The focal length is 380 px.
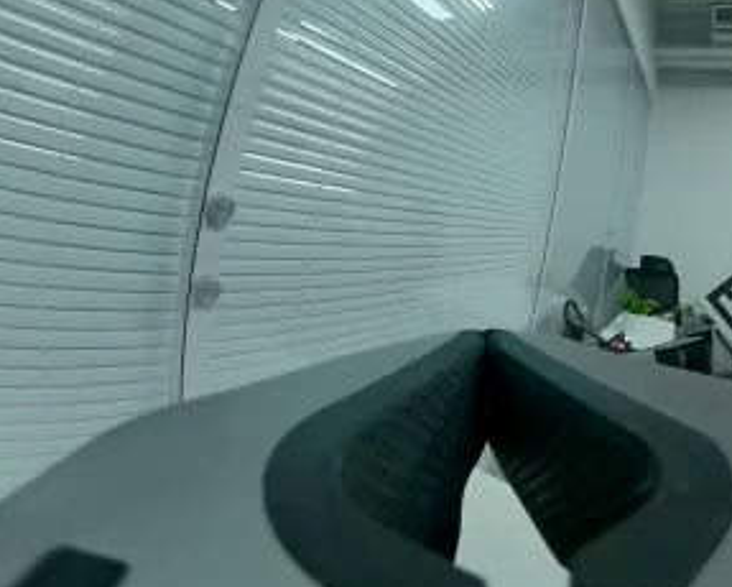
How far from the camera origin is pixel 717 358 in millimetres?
275

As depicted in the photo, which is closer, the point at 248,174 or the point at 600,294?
the point at 248,174

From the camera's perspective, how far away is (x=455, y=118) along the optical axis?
0.762 m

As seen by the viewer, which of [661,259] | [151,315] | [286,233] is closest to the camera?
[151,315]

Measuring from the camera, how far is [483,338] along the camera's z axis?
112mm

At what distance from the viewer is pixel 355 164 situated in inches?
24.68

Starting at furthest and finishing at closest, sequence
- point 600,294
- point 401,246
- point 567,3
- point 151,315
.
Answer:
1. point 600,294
2. point 567,3
3. point 401,246
4. point 151,315

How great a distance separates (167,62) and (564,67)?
1299 millimetres

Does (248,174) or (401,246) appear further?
(401,246)

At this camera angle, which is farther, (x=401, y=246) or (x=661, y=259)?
(x=661, y=259)

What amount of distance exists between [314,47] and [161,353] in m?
0.462

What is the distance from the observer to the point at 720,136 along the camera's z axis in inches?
91.98

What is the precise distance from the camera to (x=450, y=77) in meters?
0.710

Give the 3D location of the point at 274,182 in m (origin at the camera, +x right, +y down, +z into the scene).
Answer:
(-0.133, -0.147, 0.541)

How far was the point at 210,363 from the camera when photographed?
565 millimetres

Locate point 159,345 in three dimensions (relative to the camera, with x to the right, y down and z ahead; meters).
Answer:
(-0.260, 0.076, 0.514)

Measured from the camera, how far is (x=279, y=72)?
48.0 centimetres

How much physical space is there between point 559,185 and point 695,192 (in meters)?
2.630

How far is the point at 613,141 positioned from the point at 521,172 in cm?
126.9

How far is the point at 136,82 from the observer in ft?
1.252

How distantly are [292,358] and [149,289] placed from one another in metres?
0.251

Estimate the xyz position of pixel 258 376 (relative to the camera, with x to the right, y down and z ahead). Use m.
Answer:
(-0.161, 0.127, 0.630)

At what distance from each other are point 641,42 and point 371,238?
106.80 inches
